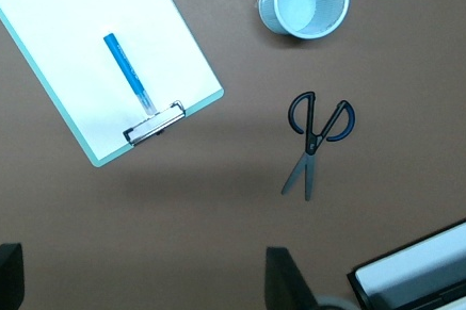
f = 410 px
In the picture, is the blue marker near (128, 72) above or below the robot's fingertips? In the picture, the blue marker near (128, 72) is above the robot's fingertips.
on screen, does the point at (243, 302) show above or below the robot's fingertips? The point at (243, 302) appears below the robot's fingertips in the photo.
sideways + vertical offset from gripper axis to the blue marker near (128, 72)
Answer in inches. Aligning the claw with the blue marker near (128, 72) in the gripper's frame takes 2.0 in left and 2.3 in up.
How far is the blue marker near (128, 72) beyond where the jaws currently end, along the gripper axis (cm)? In the pointing direction, the distance still to close between the jaws and the blue marker near (128, 72) is 42.4 cm.
